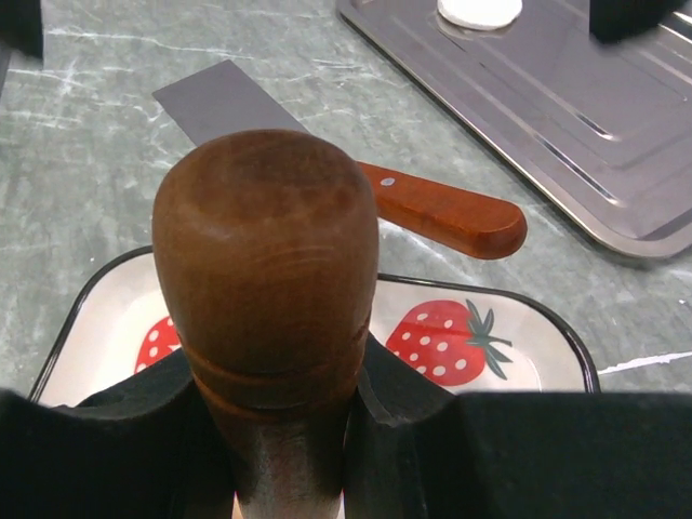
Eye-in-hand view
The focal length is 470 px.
Comparing how far the surface at [16, 279] and the surface at [514, 125] are from the camera, the nearer is the surface at [16, 279].
The photo places the surface at [489, 301] at a depth of 26 cm.
Checking the surface at [421, 275] against the surface at [370, 53], the farther from the camera turns out to be the surface at [370, 53].
The camera sees the surface at [662, 277] at a depth of 29 cm.
The surface at [409, 266] appears at a camera distance of 28 cm.
